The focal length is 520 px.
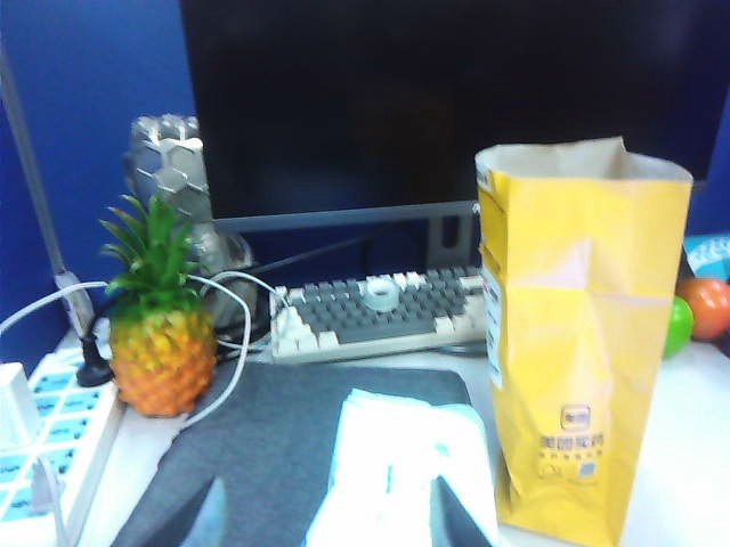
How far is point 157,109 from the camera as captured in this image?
646 mm

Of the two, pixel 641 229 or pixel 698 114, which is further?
pixel 698 114

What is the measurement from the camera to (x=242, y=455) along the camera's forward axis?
0.456 meters

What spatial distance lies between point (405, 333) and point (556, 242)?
0.325 m

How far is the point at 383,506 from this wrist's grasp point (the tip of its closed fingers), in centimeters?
28.0

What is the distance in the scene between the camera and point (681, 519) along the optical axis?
0.414 m

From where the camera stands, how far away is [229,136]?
20.49 inches

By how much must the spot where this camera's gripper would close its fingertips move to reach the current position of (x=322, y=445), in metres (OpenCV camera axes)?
(-0.038, 0.116, 0.374)

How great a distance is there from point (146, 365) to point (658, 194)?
45.0cm

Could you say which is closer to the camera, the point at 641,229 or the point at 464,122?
the point at 641,229

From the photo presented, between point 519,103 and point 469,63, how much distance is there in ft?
0.243

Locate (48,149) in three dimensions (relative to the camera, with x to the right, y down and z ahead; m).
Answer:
(-0.401, -0.154, 0.638)

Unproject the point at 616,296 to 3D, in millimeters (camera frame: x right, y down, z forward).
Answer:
(148, 13, 318)

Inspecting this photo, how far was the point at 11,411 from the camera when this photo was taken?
439 mm

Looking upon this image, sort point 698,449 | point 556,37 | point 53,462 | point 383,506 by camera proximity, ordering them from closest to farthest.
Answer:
point 383,506
point 53,462
point 698,449
point 556,37

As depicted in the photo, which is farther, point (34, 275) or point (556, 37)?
point (34, 275)

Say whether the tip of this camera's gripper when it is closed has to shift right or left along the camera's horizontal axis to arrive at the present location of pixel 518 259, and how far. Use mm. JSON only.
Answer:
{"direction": "right", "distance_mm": 101}

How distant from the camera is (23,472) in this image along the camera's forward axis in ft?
1.395

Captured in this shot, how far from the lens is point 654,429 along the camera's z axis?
51.0cm

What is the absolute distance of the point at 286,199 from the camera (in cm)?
56.0

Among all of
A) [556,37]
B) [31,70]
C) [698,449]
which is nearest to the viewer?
[698,449]

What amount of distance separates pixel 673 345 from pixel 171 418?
56.2 cm

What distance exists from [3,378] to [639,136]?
0.695 metres

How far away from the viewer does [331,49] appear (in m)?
0.506

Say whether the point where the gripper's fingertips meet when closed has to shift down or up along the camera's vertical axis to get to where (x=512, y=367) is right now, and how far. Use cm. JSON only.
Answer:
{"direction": "down", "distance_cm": 2.6}

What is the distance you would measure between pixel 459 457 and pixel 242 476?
182 mm

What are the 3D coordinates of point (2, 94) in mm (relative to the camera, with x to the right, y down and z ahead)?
(-426, -208, 592)
